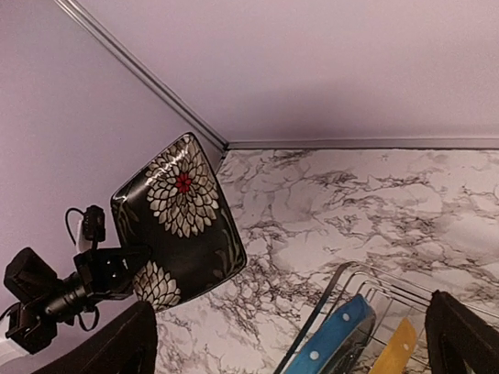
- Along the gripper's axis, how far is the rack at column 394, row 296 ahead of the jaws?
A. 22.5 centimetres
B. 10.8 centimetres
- A
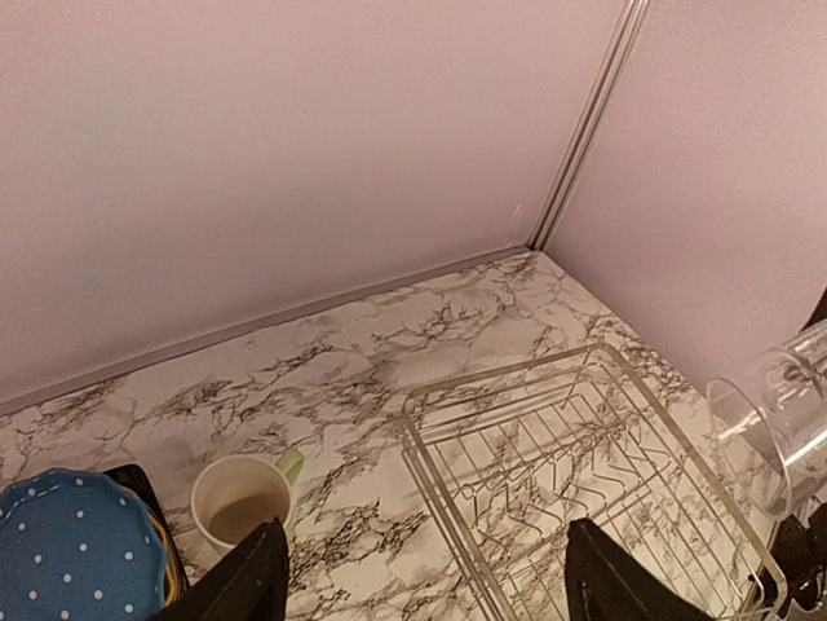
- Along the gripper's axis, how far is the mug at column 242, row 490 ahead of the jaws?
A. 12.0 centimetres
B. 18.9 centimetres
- B
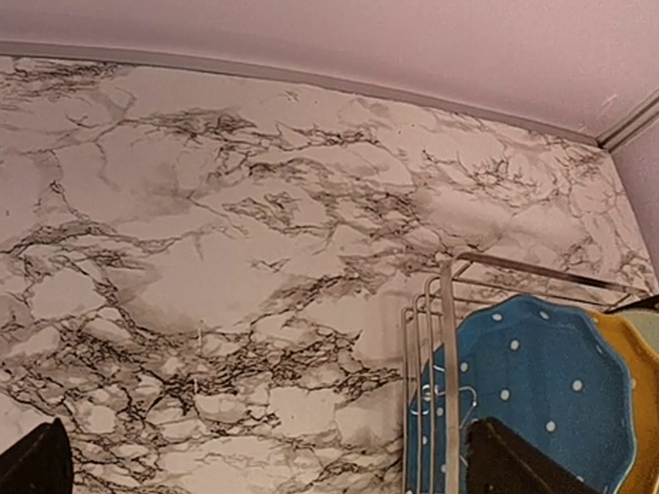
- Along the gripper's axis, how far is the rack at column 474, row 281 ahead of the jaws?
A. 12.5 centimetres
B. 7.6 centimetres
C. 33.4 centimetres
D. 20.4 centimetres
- C
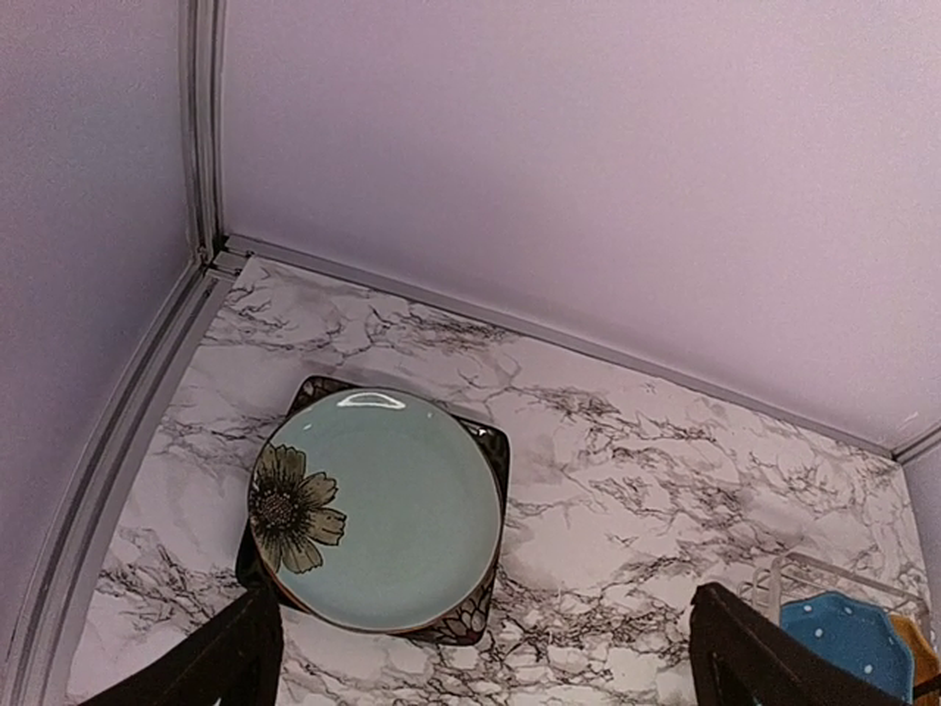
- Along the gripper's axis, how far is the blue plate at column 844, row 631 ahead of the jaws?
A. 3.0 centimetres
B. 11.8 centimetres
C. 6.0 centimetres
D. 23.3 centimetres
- B
